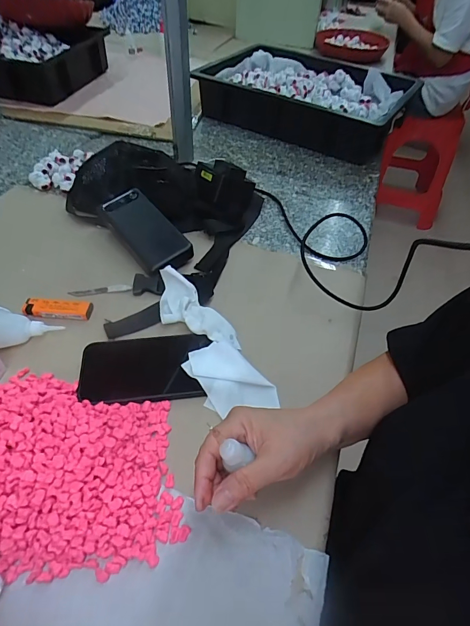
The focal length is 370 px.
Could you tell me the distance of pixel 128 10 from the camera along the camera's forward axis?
53.18 inches

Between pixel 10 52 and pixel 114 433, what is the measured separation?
1000 millimetres

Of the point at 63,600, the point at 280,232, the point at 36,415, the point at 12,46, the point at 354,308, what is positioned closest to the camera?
the point at 63,600

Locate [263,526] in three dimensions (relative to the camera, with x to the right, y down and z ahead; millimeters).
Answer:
(25, 187, 322)

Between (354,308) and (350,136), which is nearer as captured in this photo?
(354,308)

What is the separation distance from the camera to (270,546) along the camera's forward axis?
0.304 m

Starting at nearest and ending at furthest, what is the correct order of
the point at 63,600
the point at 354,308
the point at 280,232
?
the point at 63,600 → the point at 354,308 → the point at 280,232

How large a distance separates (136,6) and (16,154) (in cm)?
103.4

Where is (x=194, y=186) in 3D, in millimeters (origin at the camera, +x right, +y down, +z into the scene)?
(-63, -198, 575)

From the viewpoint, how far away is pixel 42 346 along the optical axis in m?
0.424

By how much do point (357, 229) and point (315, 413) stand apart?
15.47 inches

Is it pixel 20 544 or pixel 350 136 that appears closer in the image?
pixel 20 544

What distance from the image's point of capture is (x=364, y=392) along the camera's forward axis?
1.141 ft

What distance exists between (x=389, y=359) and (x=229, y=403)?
17.7 cm

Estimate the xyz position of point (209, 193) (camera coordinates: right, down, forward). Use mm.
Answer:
(-40, -187, 574)

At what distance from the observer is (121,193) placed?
1.853 ft

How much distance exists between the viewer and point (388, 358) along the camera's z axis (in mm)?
393

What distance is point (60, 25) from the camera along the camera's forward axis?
3.034 feet

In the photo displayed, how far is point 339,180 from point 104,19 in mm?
1323

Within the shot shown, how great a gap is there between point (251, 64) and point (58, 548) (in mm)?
1134

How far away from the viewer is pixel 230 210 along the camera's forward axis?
1.914 feet

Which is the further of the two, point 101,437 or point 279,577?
point 101,437

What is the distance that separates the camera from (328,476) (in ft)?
1.134
